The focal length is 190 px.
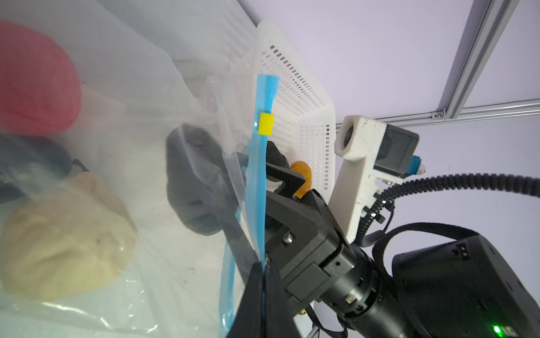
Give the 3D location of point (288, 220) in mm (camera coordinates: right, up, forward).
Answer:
(14, -32, 120)

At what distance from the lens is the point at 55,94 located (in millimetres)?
160

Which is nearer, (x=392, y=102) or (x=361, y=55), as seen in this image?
(x=361, y=55)

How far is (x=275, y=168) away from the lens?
189mm

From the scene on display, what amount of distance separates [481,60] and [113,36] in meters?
0.643

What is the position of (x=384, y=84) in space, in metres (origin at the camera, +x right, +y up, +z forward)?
(0.338, 0.217, 0.539)

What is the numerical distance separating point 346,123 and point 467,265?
11.6 cm

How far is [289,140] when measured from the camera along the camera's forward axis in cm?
51.3

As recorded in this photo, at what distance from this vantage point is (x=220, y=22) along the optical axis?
0.315 metres

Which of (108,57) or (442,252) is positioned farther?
(108,57)

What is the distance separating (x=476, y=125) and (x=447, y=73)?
246 millimetres

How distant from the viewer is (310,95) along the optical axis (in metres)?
0.432

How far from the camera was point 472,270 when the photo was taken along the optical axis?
0.387 feet

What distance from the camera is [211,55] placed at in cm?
30.2

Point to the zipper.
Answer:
(257, 175)

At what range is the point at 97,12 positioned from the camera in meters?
0.187

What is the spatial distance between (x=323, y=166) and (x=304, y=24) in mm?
308

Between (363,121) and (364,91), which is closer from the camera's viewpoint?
(363,121)
